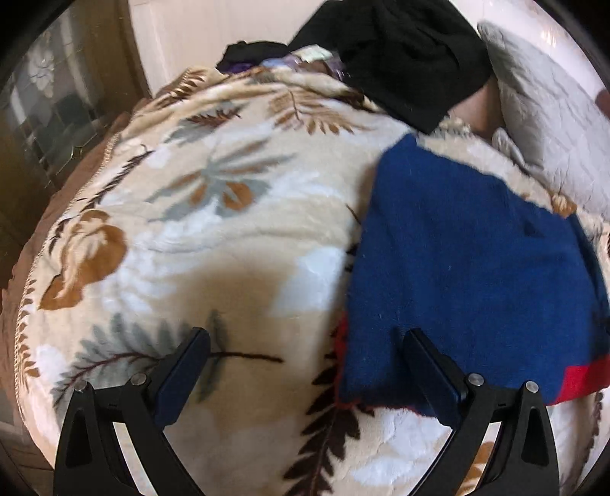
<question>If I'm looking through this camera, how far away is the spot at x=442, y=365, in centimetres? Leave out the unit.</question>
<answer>7.3</answer>
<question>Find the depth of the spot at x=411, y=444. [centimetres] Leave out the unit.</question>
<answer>9.7</answer>
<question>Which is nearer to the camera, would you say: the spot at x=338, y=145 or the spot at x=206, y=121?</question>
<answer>spot at x=338, y=145</answer>
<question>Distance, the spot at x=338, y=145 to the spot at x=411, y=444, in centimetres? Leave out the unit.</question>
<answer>28.2</answer>
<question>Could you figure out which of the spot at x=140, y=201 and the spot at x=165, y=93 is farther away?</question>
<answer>spot at x=165, y=93</answer>
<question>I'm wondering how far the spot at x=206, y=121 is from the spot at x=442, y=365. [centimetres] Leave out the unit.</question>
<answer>40.6</answer>
